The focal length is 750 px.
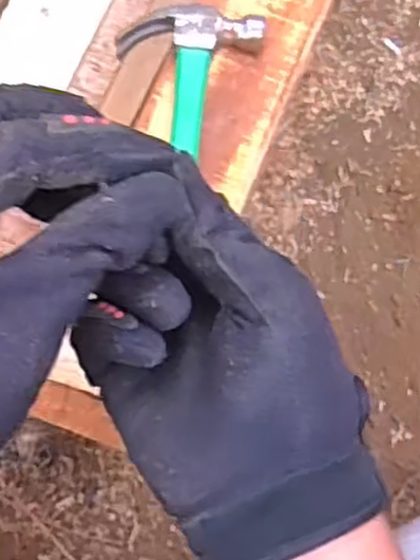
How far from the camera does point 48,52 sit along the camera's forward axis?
479 mm

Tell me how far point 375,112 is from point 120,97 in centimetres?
36.9

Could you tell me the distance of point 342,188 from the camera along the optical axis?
863mm

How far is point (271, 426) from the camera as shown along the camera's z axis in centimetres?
26.4

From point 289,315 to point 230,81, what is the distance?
0.891 feet

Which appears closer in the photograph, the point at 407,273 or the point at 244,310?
the point at 244,310

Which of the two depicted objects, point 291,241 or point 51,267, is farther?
point 291,241

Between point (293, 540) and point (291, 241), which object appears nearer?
point (293, 540)

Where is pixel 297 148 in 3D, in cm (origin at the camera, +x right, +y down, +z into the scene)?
(10.5, -15.8, 88.8)

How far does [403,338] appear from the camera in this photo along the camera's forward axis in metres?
0.79

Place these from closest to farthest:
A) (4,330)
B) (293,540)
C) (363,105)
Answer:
(4,330)
(293,540)
(363,105)

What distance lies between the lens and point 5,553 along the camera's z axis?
767 millimetres

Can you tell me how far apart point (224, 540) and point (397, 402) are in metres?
0.55

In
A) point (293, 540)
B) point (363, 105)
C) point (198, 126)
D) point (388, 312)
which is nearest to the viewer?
point (293, 540)

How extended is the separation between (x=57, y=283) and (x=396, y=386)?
0.60 metres

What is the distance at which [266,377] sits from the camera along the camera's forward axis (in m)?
0.26

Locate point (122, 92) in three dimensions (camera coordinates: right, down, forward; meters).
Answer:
(-0.077, -0.165, 0.655)

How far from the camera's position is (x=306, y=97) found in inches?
35.40

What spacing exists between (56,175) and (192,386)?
0.09 metres

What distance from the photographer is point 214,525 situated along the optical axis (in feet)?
0.90

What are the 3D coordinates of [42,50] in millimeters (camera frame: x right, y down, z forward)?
(-107, -148, 478)

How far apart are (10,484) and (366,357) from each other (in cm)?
38.7

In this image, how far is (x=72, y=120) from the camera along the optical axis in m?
0.25
